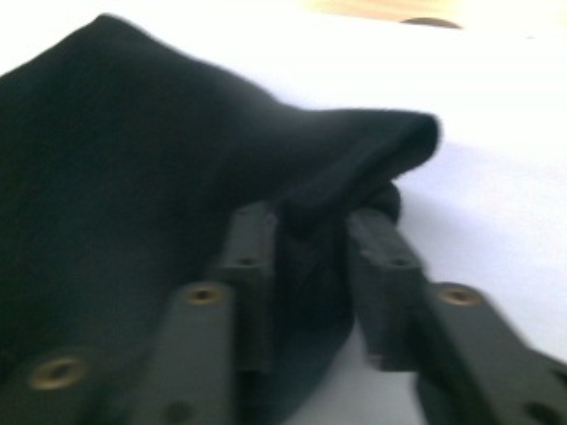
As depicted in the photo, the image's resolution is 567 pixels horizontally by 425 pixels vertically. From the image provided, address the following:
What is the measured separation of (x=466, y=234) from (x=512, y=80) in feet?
0.28

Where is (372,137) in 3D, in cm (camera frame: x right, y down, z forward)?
(2.4, -2.1, 10.6)

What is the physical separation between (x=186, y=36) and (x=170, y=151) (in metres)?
0.10

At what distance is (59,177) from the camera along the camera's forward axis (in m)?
0.15

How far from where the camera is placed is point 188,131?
0.15 meters

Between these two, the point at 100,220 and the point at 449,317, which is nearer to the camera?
the point at 449,317

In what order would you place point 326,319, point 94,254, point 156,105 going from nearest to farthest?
1. point 326,319
2. point 94,254
3. point 156,105

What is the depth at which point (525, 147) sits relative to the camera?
0.493ft

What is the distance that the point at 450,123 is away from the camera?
0.527 ft

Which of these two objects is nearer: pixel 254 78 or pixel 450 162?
pixel 450 162

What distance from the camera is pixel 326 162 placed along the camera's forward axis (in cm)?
11.3

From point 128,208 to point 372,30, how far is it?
0.499ft

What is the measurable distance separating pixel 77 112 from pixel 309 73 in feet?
0.35

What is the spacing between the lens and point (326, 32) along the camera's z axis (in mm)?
204

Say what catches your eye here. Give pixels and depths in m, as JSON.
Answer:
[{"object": "cloth", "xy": [75, 177], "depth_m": 0.151}]

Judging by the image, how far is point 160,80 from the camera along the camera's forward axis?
16.4cm

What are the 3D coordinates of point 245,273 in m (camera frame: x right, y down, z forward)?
(-0.007, 0.012, 0.075)

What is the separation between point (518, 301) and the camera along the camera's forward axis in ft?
0.39
